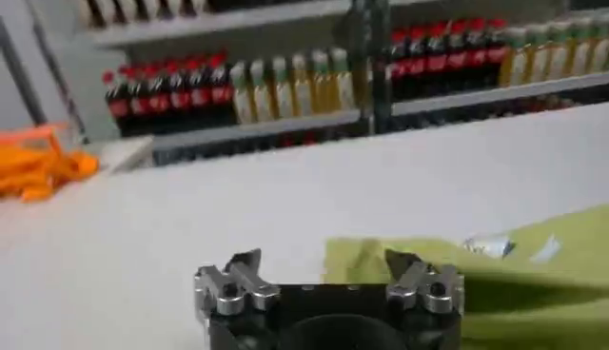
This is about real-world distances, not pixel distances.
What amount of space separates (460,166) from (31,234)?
2.035ft

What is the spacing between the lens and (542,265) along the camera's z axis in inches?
10.48

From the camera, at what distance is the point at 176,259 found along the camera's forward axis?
1.123 feet

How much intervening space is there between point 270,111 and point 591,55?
115.4 cm

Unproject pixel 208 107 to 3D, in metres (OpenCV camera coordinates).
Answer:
(-0.336, -0.248, 1.093)

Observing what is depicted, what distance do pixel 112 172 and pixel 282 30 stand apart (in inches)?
36.87

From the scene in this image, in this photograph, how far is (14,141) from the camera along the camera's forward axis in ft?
2.216

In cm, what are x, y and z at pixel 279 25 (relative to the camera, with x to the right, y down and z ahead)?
(-10.8, -63.5, 129.1)

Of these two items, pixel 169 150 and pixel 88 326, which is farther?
pixel 169 150

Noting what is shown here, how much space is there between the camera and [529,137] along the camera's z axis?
536 millimetres

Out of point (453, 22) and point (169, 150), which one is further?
point (169, 150)

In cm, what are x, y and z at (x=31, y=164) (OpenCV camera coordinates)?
(-53.3, -2.9, 60.7)

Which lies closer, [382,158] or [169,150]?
[382,158]

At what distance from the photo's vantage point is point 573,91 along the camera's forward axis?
132.8 cm

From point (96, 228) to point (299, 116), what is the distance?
2.633ft

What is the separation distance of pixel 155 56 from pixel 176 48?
9.8 centimetres

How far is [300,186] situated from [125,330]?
0.276 metres

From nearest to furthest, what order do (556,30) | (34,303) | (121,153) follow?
(34,303) → (121,153) → (556,30)

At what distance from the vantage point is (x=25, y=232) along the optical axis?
0.440m

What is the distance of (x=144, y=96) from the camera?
3.476 ft

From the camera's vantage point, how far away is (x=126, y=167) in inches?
28.16

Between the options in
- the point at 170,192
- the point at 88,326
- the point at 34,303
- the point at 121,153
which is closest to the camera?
the point at 88,326

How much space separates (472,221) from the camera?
341mm
